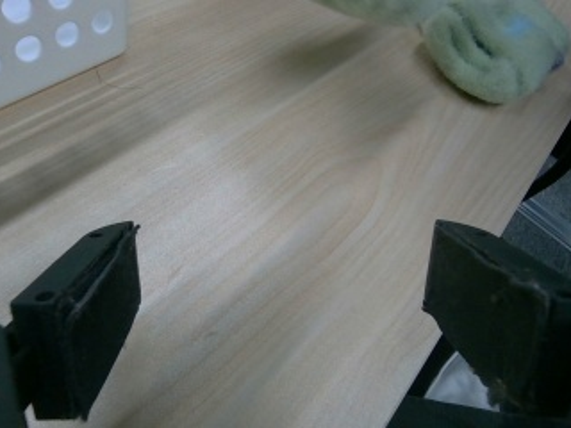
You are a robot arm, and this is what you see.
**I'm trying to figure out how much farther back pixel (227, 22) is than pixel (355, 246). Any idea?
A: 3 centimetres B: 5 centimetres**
B: 5 centimetres

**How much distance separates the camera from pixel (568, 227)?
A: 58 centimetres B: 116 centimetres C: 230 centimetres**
B: 116 centimetres

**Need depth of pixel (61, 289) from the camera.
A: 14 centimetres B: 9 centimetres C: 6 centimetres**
C: 6 centimetres

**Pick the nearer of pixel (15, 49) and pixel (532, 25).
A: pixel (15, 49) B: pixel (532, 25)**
A: pixel (15, 49)

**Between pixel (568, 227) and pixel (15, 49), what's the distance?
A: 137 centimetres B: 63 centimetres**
A: 137 centimetres

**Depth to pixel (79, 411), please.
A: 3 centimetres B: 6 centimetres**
B: 6 centimetres

